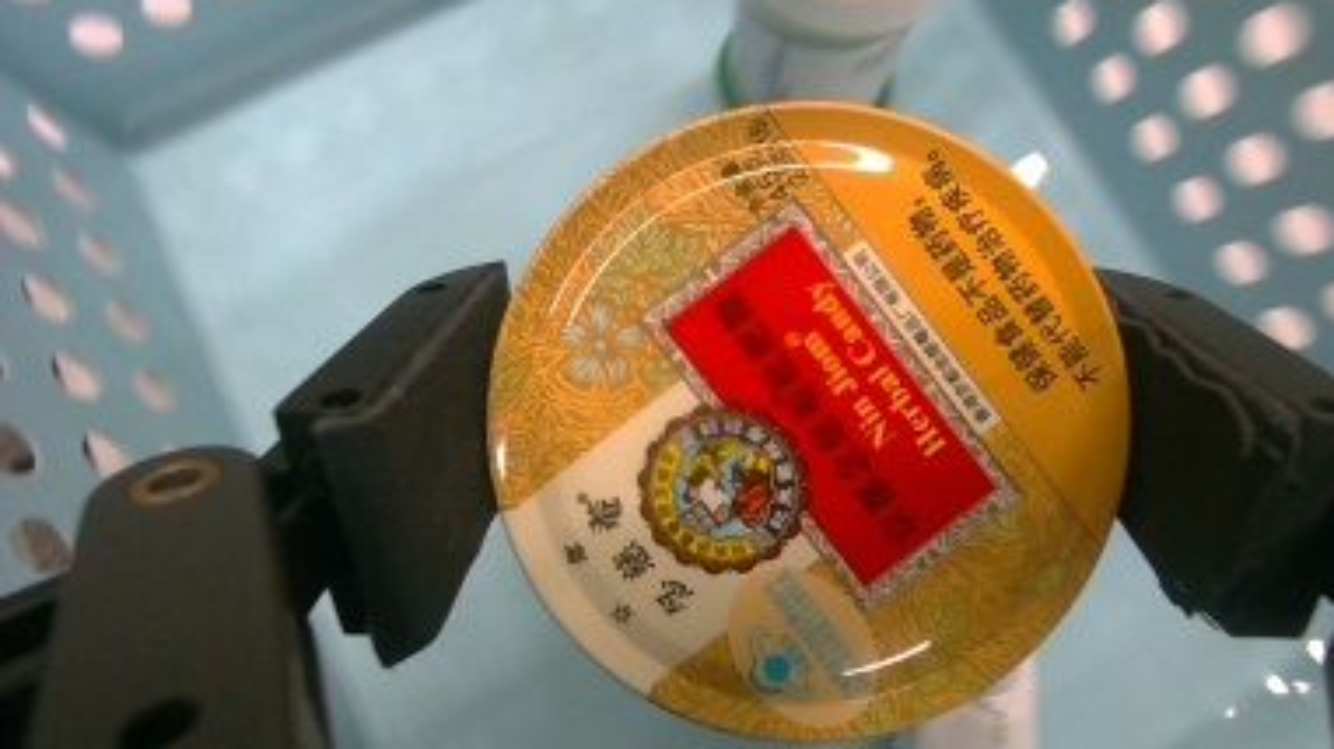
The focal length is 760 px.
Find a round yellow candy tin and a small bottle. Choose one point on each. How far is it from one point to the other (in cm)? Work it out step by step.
Round yellow candy tin: at (810, 390), depth: about 7.6 cm
Small bottle: at (828, 15), depth: about 12.4 cm
Difference in the image plane: about 6.1 cm
Depth difference = 12.4 - 7.6 = 4.8 cm
Total distance = sqrt(difference in the image plane^2 + depth difference^2) = sqrt(6.1^2 + 4.8^2) = 7.8 cm
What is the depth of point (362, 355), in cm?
7.4
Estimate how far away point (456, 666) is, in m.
0.149
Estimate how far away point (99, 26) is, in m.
0.149
